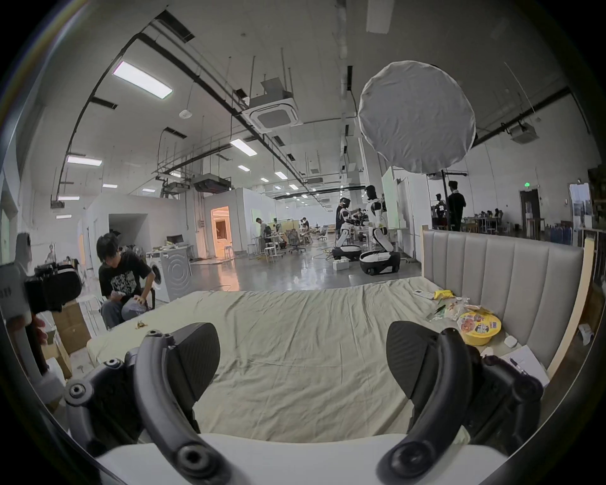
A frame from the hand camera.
### If I'm looking through this camera, how far away is the point at (325, 101)?
4.84 meters

### What's the z-distance of the point at (382, 306) from the camera?
0.86 meters

### At what distance from the camera does the point at (414, 310) appear?
0.73 meters

### What's the distance from my viewpoint to the point at (272, 137)?
7.00 meters

